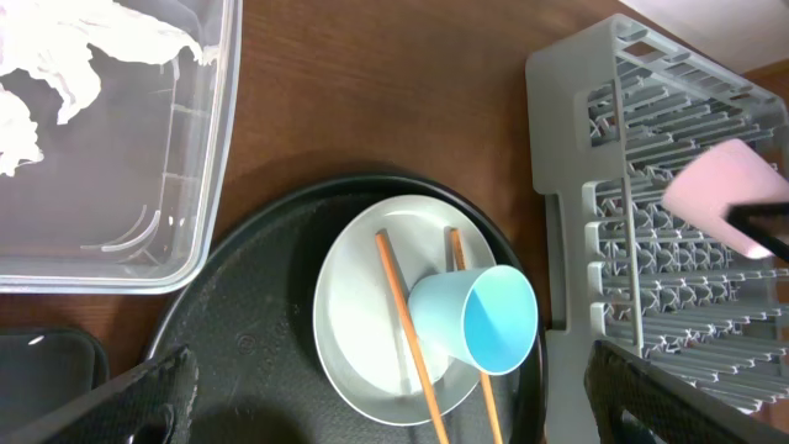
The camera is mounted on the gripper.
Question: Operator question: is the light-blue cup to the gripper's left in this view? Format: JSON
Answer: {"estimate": false}

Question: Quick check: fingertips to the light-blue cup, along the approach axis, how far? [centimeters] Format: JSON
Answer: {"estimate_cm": 17.8}

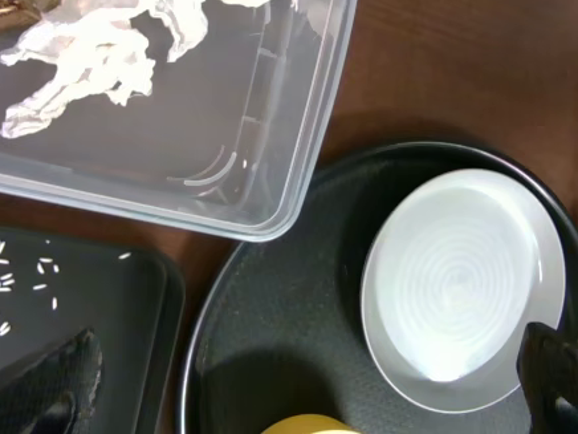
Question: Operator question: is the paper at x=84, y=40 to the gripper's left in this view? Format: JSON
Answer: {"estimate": true}

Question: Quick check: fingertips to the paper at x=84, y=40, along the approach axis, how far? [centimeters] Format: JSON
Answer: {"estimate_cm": 17.0}

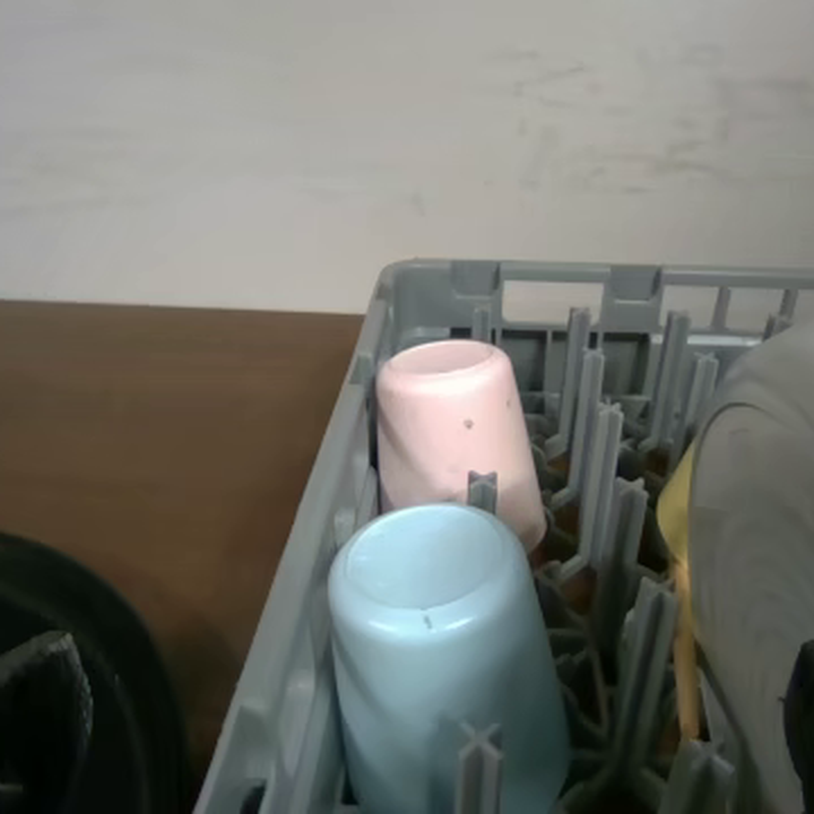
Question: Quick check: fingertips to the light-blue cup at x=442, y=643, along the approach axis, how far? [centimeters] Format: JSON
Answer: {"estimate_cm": 7.3}

